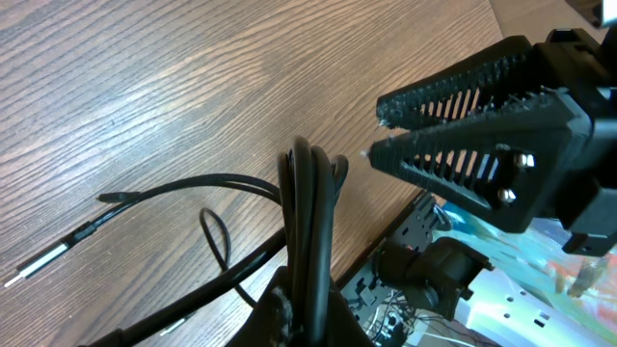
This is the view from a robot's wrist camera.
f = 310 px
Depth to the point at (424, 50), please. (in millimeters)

About 563 mm

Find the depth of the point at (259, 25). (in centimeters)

About 41.4 cm

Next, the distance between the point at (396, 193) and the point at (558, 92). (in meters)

About 0.412 m

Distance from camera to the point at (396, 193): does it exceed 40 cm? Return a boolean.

True

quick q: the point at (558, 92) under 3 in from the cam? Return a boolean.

False

